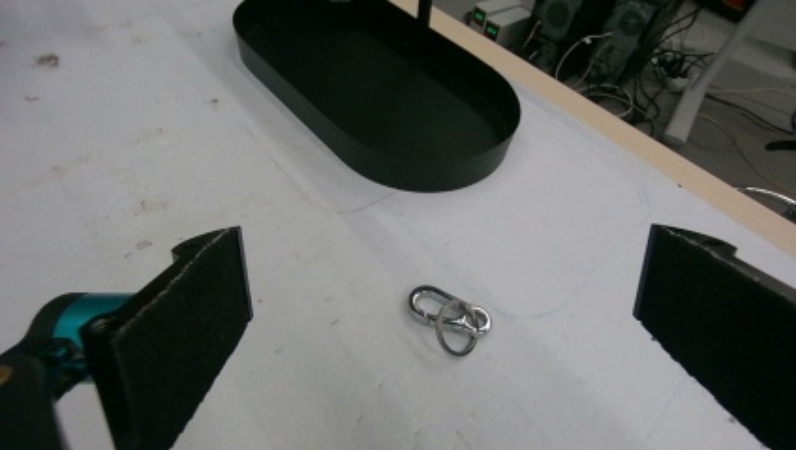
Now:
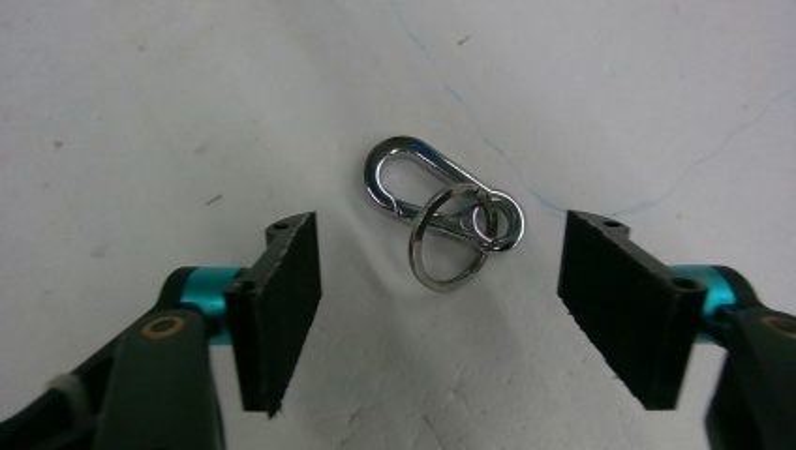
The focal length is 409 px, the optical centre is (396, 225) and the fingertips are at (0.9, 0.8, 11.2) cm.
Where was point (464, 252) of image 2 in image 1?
[465, 340]
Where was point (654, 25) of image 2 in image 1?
[536, 229]
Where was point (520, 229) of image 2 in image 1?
[488, 323]
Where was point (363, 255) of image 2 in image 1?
[412, 344]
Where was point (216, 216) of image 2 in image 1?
[336, 329]
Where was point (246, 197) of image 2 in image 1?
[350, 319]
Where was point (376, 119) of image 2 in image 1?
[410, 279]
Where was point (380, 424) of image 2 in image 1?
[432, 437]
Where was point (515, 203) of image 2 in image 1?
[484, 311]
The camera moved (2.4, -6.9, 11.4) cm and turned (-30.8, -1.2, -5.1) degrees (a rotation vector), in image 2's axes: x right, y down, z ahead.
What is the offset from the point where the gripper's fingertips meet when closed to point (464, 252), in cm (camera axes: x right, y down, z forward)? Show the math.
Match in image 1: (465, 340)
Lens distortion: small
Corrected for the turn = (465, 340) rotated by (30.8, 1.2, 5.1) degrees = (473, 121)
Shift in y = 121 - 252 = -131 px
Pixels from centre = 121 - 225 = -104 px
Depth = (focal length × move down - pixels from centre × move ahead) / shift = (409 × (-6.9) - (-104) × 11.4) / (-131) = (-2822.1 - (-1185.6)) / (-131) = -1636.5 / (-131) = 12.5 cm
Right of the camera = (x - centre x) × depth / focal length = (464 - 396) × 12.5 / 409 = 2.1 cm
Down from the camera = (y - centre y) × depth / focal length = (252 - 225) × 12.5 / 409 = 0.8 cm
From the fingertips = (right, down, depth) - fingertips = (2.1, 0.8, 12.5) - (0.9, 0.8, 11.2) = (1.2, 0.0, 1.3) cm
Between the fingers? maybe
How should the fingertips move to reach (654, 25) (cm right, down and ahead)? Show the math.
Match in image 1: (536, 229)
Lens distortion: small
Corrected for the turn = (536, 229) rotated by (30.8, 1.2, 5.1) degrees = (577, 2)
Shift in x = 577 - 654 = -77 px
Pixels from centre = 577 - 396 = 181 px
Depth = (focal length × move right - pixels from centre × move ahead) / shift = (409 × 2.4 - 181 × 11.4) / (-77) = (981.6 - 2063.4) / (-77) = -1081.8 / (-77) = 14.0 cm
Right of the camera ≈ 8.9 cm
Down from the camera ≈ -7.0 cm
From the fingertips = (right, down, depth) - fingertips = (8.9, -7.0, 14.0) - (0.9, 0.8, 11.2) = (8.0, -7.8, 2.8) cm
Between the fingers? no
